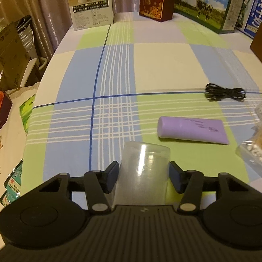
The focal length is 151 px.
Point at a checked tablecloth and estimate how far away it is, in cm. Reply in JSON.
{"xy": [116, 80], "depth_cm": 25.9}
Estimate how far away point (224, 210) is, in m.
0.053
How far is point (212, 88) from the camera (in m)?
0.238
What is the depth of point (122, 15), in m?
0.433
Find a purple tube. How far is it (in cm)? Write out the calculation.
Pixel: (192, 130)
Edges: (192, 141), (194, 117)
Size in the image = √((194 - 192)² + (141 - 117)²) = 24 px
Physical size ≈ 3.2 cm
Depth = focal length × physical size / size in the image = 151 × 3.2 / 24 = 20.1 cm
